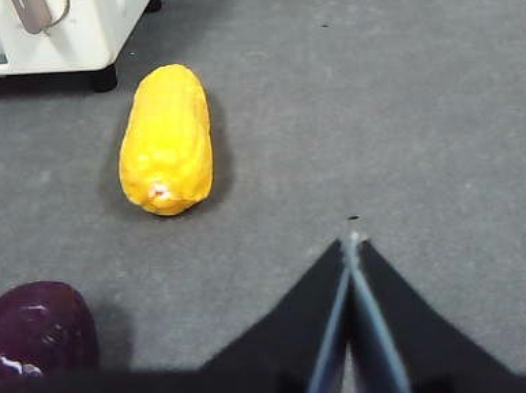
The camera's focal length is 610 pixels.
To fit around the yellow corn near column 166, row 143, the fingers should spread four centimetres.
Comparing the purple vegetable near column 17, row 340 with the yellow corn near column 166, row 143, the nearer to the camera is the purple vegetable.
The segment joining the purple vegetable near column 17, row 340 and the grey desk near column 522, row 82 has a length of thirty-four centimetres.
